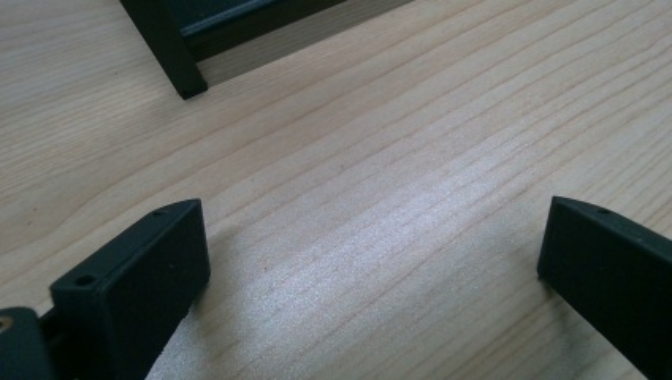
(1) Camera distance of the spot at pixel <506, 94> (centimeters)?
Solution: 12.3 centimeters
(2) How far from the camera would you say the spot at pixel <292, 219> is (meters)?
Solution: 0.103 meters
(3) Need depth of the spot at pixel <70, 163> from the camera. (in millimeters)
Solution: 112 millimeters
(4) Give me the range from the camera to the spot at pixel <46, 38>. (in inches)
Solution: 5.4 inches
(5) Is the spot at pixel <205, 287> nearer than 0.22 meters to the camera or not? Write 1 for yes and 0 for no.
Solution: 1
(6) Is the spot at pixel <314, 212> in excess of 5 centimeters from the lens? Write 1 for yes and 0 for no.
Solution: 1
